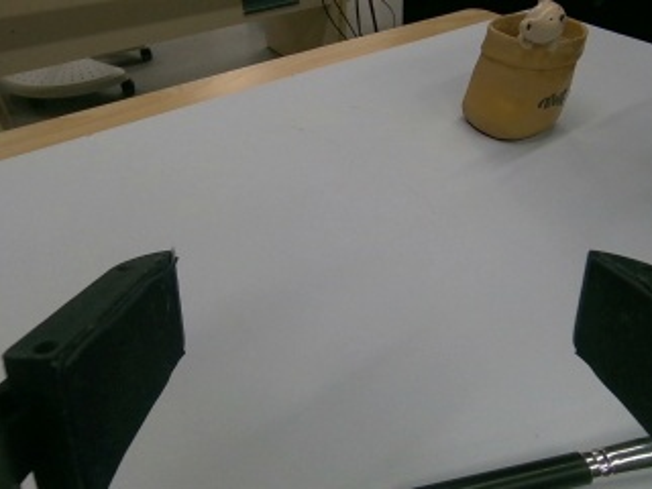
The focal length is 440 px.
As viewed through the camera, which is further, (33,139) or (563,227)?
(33,139)

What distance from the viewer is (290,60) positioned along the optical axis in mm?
530

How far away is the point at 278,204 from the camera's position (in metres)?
0.31

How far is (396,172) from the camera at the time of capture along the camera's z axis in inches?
13.05

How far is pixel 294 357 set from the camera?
0.716 ft

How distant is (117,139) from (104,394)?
1.155 ft

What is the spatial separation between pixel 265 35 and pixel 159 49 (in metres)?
0.50

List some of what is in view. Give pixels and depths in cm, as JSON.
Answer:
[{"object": "pot", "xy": [522, 78], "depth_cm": 32.4}]

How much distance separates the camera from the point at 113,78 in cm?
169.4

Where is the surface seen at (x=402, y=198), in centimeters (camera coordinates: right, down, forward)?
(5.3, -3.2, 30.8)

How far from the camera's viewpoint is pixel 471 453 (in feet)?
0.60

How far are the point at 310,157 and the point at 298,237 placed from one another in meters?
0.09

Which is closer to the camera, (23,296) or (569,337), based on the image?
(569,337)

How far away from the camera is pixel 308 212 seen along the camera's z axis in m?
0.30

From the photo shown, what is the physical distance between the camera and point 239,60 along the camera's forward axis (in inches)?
77.98

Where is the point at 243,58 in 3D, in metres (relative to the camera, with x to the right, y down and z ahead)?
(-0.373, -0.847, 2.006)

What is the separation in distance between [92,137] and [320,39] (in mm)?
1520

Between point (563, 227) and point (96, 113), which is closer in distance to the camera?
point (563, 227)
